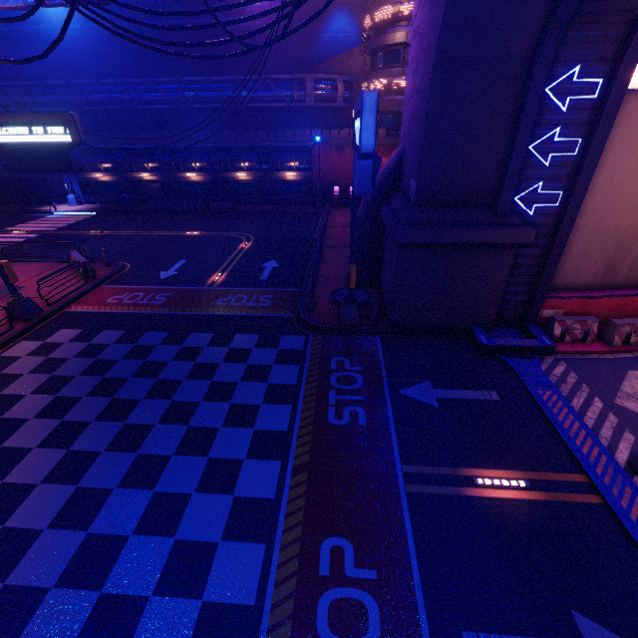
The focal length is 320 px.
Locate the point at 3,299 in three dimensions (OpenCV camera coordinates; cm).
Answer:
(-1489, -92, 1505)

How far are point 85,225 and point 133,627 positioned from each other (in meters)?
30.9

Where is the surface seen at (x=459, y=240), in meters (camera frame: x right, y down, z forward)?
(4.55, -2.54, 10.36)

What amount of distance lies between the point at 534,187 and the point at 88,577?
14.7m

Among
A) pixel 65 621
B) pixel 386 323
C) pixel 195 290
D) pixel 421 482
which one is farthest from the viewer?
pixel 195 290

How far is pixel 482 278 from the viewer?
1125 cm

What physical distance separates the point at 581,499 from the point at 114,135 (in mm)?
41471

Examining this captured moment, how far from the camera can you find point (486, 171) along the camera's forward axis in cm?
992

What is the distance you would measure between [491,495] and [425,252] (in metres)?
7.30

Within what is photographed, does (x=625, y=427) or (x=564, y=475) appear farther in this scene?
(x=625, y=427)

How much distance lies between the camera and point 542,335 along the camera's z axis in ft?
37.7

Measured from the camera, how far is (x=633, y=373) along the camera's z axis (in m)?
10.3

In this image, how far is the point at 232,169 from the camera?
107ft

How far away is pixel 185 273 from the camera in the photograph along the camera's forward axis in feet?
59.1

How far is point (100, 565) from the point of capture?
5.95 meters

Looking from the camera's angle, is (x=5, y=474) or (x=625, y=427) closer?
(x=5, y=474)

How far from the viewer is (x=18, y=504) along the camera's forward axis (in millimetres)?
6934

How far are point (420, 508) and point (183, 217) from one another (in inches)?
1187

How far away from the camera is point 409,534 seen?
20.8 ft

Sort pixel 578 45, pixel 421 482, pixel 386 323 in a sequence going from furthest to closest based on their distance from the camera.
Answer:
pixel 386 323, pixel 578 45, pixel 421 482

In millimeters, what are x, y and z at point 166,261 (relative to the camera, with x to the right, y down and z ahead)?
(-9375, -3535, 19672)

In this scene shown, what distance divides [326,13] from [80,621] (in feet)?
148

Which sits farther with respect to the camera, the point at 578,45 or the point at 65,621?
the point at 578,45
